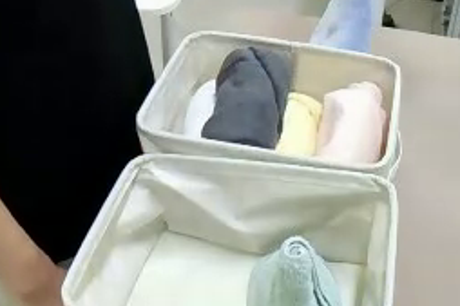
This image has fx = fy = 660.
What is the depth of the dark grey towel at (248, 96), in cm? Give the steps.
Actual size ≈ 8.2 cm
Opposite edges: (217, 90), (284, 104)
Apparent size = √((284 − 217)² + (104 − 90)²) = 68 px
Depth = focal length × actual size / apparent size = 660 × 8.2 / 68 = 79.6 cm
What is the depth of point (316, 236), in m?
0.718
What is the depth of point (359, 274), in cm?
72.3
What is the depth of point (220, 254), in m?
0.733
